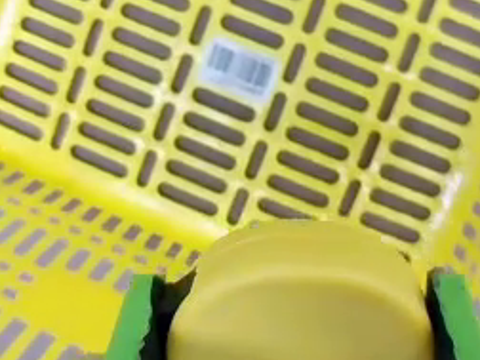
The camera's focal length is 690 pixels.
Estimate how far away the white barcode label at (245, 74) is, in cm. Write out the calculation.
Physical span ≈ 3.9 cm
Opposite edges: (204, 58), (273, 85)
Apparent span = √((273 - 204)² + (85 - 58)²) = 74 px
Depth = focal length · physical span / apparent span = 690 · 3.9 / 74 = 36.4 cm
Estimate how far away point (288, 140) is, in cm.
36.5
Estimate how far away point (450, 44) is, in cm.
35.8
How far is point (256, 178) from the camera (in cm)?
36.6
